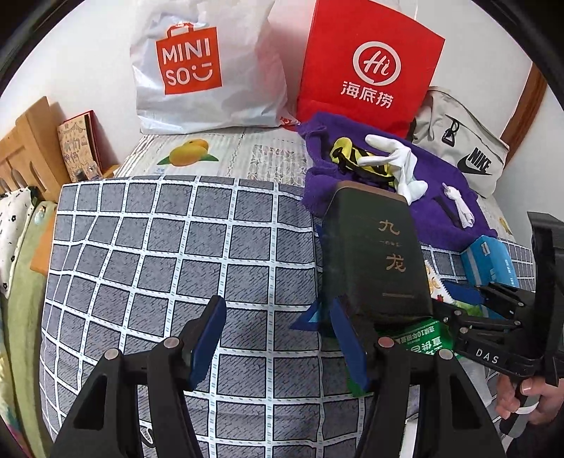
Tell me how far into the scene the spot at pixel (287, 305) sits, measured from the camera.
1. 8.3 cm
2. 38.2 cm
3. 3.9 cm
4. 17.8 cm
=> 4
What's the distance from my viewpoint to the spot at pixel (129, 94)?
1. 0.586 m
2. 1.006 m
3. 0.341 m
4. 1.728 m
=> 3
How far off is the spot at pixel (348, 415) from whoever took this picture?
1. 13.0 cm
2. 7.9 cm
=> 1
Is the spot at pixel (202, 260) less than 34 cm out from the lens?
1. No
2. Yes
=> 2
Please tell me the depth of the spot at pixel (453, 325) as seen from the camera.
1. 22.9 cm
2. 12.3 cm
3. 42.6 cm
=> 2
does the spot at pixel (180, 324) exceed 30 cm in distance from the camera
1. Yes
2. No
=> 2
